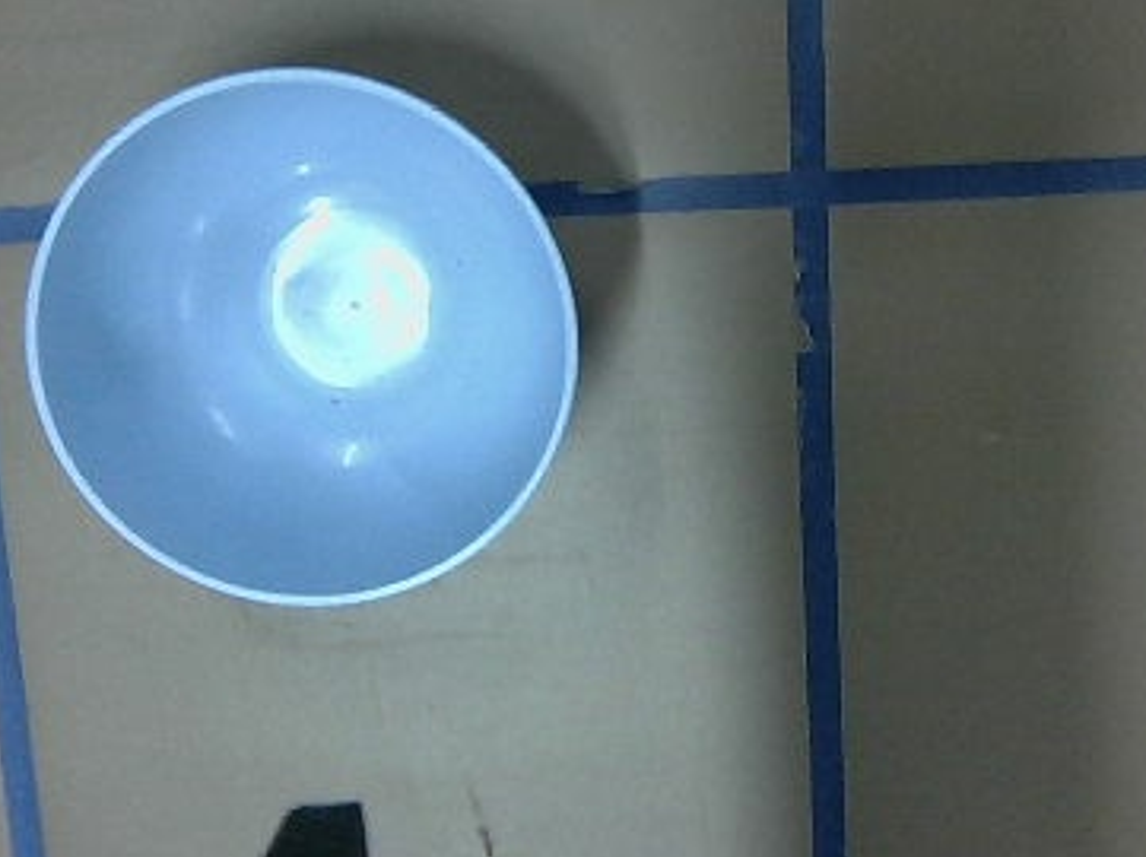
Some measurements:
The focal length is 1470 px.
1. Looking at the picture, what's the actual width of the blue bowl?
13.6 cm.
